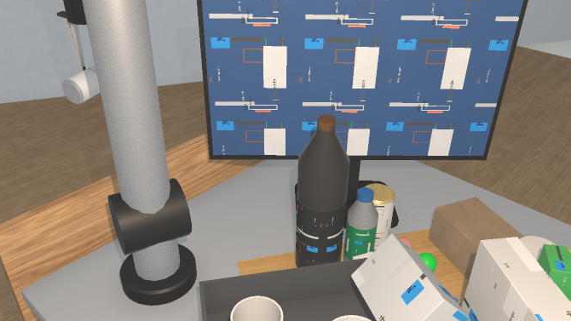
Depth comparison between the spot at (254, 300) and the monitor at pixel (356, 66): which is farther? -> the monitor at pixel (356, 66)
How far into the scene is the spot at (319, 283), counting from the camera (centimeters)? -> ~88cm
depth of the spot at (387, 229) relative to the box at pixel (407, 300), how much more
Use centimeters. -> ~26cm
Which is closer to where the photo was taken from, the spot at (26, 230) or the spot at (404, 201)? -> the spot at (26, 230)
